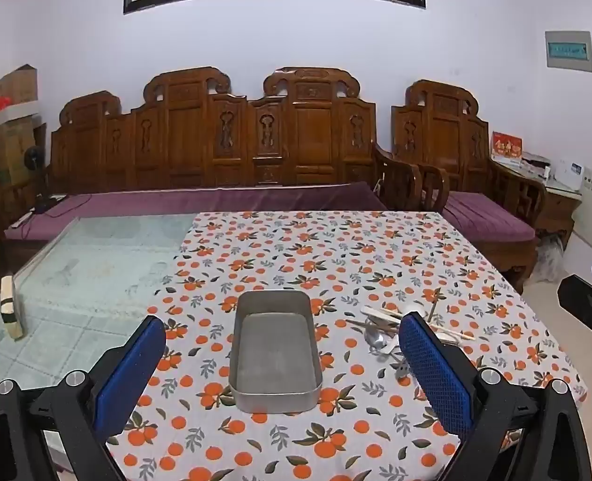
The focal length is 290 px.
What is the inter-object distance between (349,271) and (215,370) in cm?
37.2

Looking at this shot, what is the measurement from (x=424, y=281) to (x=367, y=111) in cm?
116.4

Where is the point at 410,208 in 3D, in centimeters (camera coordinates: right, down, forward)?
(43.6, -12.0, 103.9)

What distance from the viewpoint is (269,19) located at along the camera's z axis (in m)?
1.237

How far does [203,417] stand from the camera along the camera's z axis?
1.068 feet

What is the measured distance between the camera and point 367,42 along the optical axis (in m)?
1.308

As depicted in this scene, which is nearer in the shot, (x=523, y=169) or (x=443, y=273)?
(x=443, y=273)

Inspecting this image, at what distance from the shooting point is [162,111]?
1.395 m

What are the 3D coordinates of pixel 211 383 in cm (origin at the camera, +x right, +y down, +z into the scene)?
(-12.4, 21.3, 37.9)

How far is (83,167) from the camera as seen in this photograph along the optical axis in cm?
142.8

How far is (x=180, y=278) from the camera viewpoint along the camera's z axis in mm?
601

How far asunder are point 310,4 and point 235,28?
0.440 m

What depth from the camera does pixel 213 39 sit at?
49.97 inches

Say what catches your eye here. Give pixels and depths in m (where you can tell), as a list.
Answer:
- wooden sofa [217,151]: 1.469 m
- small block [11,308]
- orange-print tablecloth [330,254]: 0.710 m
- empty metal tray [276,350]: 0.441 m

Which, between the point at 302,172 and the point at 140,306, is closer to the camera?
the point at 140,306

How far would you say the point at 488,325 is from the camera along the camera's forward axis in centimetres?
47.4

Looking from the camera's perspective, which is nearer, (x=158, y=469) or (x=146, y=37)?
(x=158, y=469)

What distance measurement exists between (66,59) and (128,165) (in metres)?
0.987
